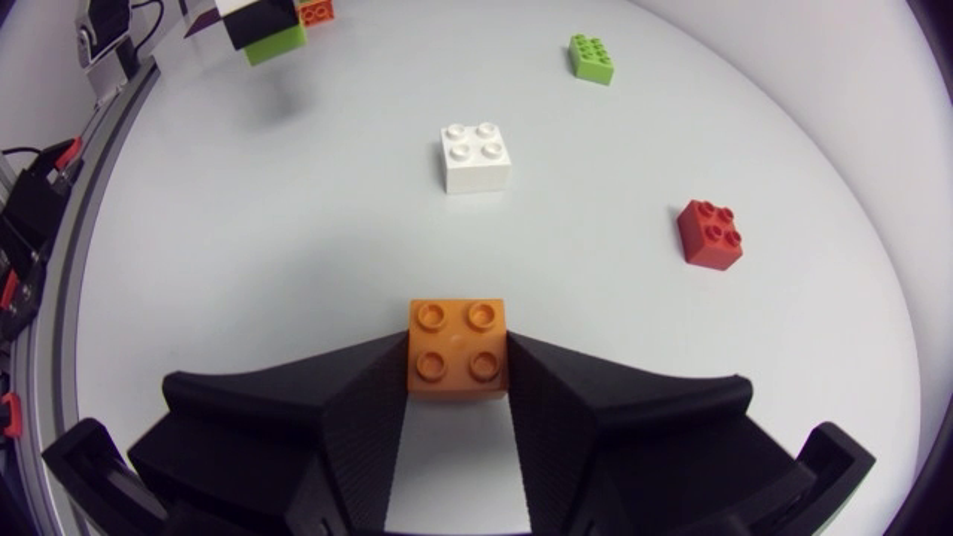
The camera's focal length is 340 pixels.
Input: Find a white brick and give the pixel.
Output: (477, 155)
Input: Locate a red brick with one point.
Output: (711, 234)
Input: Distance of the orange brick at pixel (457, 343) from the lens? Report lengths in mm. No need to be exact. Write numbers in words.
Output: one hundred three millimetres
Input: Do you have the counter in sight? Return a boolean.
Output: true
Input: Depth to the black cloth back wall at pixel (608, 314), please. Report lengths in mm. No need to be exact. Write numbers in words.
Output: no black cloth back wall in view
